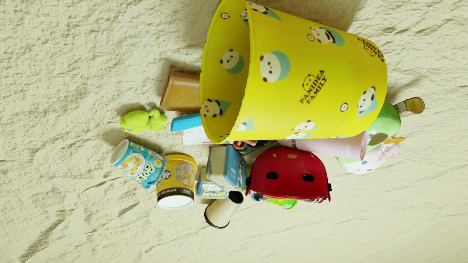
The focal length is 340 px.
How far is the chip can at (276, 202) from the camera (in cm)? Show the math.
Edge pixels: (245, 173), (294, 206)
Physical size parallel to the image plane ≈ 17.6 cm
Apparent size = √((294 − 245)² + (206 − 173)²) = 59 px
Depth = focal length × physical size / apparent size = 340 × 17.6 / 59 = 101.4 cm
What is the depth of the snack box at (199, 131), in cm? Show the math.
Edge pixels: (181, 142), (232, 141)
Physical size parallel to the image plane ≈ 11.9 cm
Apparent size = √((232 − 181)² + (142 − 141)²) = 51 px
Depth = focal length × physical size / apparent size = 340 × 11.9 / 51 = 79.3 cm
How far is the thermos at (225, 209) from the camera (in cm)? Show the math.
Edge pixels: (234, 191), (211, 226)
Physical size parallel to the image plane ≈ 13.5 cm
Apparent size = √((234 − 211)² + (226 − 191)²) = 42 px
Depth = focal length × physical size / apparent size = 340 × 13.5 / 42 = 109.3 cm
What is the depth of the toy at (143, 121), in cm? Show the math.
Edge pixels: (119, 123), (167, 118)
Physical size parallel to the image plane ≈ 10.7 cm
Apparent size = √((167 − 119)² + (123 − 118)²) = 48 px
Depth = focal length × physical size / apparent size = 340 × 10.7 / 48 = 75.8 cm
